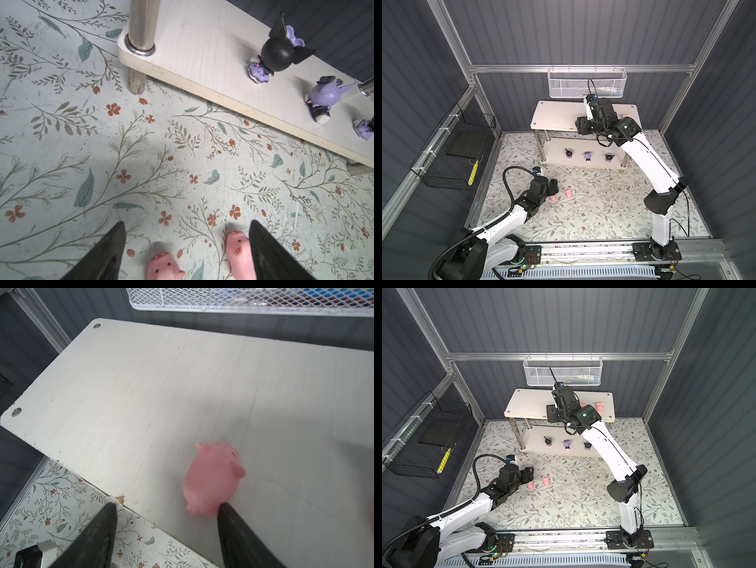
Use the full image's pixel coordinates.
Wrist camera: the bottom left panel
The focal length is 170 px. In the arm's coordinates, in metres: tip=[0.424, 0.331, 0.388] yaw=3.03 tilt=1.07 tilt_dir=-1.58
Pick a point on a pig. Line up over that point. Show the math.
Pig: at (213, 477)
Going straight down, the gripper lands at: (173, 516)
Offset right in the image ≈ 0.029 m
Offset up in the image ≈ 0.016 m
Image right, in the arm's axes = (cos(yaw), sin(yaw)) = (cos(3.03), sin(3.03)) = (-0.994, 0.111)
Image up, in the arm's axes = (-sin(yaw), cos(yaw)) = (-0.111, -0.994)
Move = offset right × image right + offset up × image up = 0.029 × (-0.994, 0.111) + 0.016 × (-0.111, -0.994) = (-0.031, -0.013) m
Target = tip + move = (0.424, 0.331) + (-0.031, -0.013) = (0.393, 0.318) m
Distance to move = √((-0.031)² + (-0.013)²) = 0.034 m
Lined up to begin with (within 0.02 m)? 0.034 ≥ 0.02, so no
